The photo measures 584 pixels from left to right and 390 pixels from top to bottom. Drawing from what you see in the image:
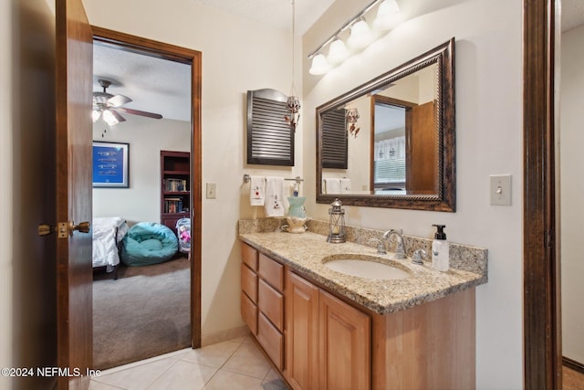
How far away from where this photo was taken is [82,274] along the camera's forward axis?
4.32 ft

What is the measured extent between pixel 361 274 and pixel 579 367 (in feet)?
5.00

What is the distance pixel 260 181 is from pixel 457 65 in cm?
138

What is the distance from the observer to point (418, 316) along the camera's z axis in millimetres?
848

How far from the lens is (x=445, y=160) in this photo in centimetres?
112

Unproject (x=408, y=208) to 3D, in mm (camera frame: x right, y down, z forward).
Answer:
(594, 70, 1300)

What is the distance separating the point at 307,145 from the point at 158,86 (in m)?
2.30

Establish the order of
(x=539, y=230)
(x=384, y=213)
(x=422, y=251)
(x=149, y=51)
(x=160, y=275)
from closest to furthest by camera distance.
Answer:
(x=539, y=230) → (x=422, y=251) → (x=384, y=213) → (x=149, y=51) → (x=160, y=275)

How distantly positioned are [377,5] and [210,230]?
1.79 meters

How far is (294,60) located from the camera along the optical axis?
2.22 m

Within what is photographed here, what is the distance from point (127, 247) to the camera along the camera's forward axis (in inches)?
143

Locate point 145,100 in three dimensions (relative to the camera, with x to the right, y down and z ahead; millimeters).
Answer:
(-2146, -1391, 3734)

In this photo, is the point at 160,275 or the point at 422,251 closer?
the point at 422,251

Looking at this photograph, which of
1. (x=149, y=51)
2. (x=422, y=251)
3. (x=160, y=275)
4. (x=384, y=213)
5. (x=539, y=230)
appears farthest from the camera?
(x=160, y=275)

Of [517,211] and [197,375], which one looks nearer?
[517,211]

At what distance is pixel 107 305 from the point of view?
249 cm

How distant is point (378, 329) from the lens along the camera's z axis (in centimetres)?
79

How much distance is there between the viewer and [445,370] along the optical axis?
3.03ft

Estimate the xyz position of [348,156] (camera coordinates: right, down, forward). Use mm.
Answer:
(390, -266, 1769)

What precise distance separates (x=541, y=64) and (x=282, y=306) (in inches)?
56.7

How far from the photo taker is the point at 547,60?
2.77 ft

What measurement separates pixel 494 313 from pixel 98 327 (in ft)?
8.86

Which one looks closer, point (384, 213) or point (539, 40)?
point (539, 40)
